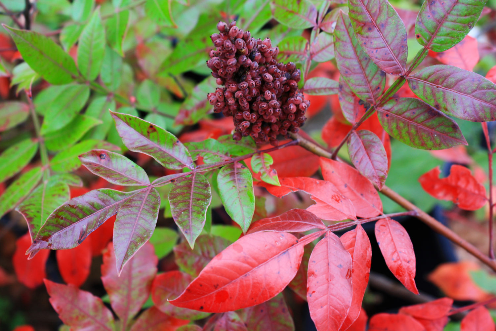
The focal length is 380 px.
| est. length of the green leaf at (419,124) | 4.5 cm |
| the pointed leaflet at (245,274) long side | 5.9 cm |
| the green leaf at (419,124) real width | 2.1 cm |
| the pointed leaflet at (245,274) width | 2.7 cm |
